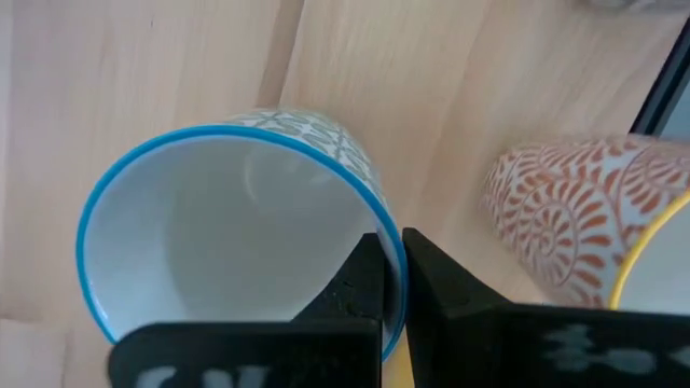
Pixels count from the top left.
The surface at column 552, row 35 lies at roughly nineteen centimetres from the camera.
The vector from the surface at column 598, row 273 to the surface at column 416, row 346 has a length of nine centimetres.
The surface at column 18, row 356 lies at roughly twenty-five centimetres from the camera.
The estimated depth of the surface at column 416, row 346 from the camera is seven centimetres.
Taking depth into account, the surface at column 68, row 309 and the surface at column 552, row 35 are thirty-five centimetres apart.
